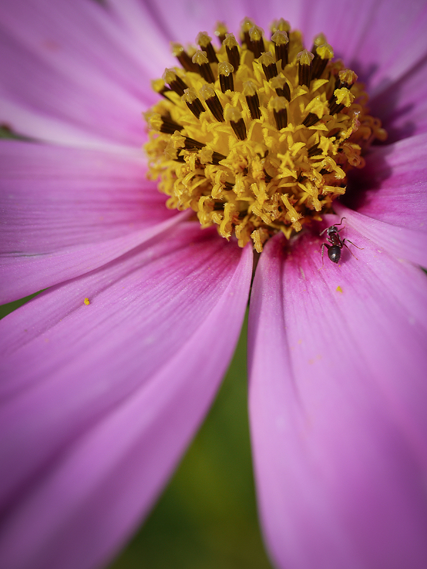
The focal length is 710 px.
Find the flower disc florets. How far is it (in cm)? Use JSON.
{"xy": [257, 132], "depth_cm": 4.4}
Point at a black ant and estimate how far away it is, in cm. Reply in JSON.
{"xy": [335, 243], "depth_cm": 4.3}
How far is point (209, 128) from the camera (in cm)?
4.5
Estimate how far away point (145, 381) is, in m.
0.038
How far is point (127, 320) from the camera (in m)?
0.043
